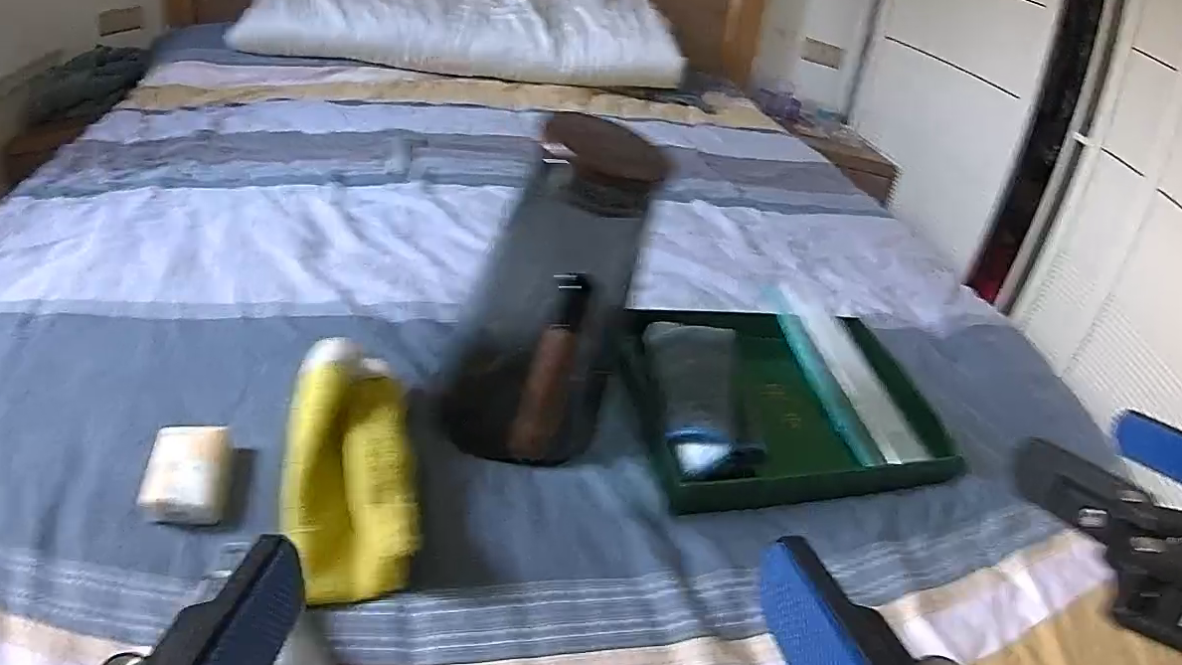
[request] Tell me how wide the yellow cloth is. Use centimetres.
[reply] approx. 8.7 centimetres
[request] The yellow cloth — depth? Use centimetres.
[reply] approx. 37.9 centimetres
